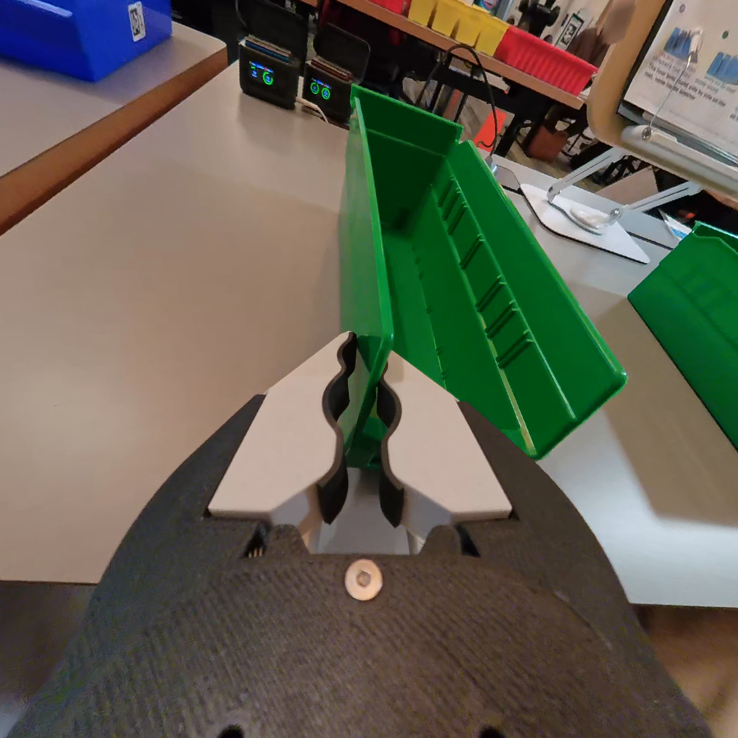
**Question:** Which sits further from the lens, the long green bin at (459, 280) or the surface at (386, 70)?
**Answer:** the surface at (386, 70)

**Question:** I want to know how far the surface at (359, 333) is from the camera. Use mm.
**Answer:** ~140 millimetres

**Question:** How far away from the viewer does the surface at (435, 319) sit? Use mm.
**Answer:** ~256 millimetres

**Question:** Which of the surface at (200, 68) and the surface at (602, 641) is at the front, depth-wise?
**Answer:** the surface at (602, 641)

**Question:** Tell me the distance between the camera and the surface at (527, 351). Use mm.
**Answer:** ~169 millimetres

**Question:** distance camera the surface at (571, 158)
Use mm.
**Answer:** ~4163 millimetres

